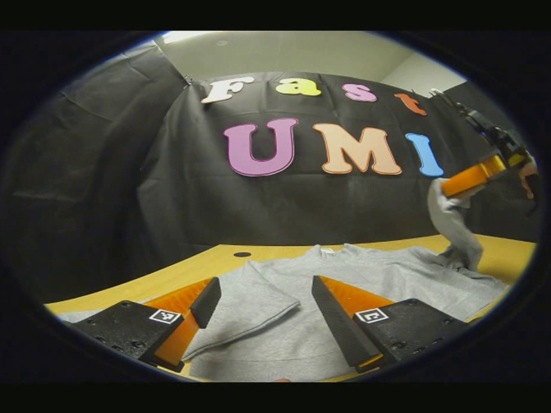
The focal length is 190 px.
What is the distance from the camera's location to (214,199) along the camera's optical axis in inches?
26.49

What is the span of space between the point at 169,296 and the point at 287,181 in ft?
1.953

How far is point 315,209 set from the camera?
645 mm

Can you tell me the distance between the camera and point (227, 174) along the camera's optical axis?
67.2 centimetres

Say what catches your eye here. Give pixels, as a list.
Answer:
- grey sweatshirt (361,275)
- wooden table (200,267)

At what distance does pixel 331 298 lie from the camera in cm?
10.1

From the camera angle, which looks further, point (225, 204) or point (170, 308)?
point (225, 204)

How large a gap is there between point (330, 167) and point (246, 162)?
1.018ft

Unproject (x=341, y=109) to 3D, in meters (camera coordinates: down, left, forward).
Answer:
(-0.487, -0.294, 0.668)

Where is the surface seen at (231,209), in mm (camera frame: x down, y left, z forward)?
(14, 163, 669)

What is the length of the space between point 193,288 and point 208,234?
0.602 metres

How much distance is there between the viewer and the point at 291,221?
2.142ft

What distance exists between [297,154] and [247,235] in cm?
39.1

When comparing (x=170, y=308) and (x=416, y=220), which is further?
(x=416, y=220)

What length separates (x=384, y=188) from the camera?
62.9cm

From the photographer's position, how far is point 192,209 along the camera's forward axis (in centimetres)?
67.4

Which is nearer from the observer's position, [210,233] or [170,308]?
[170,308]

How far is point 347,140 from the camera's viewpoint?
64.4 centimetres
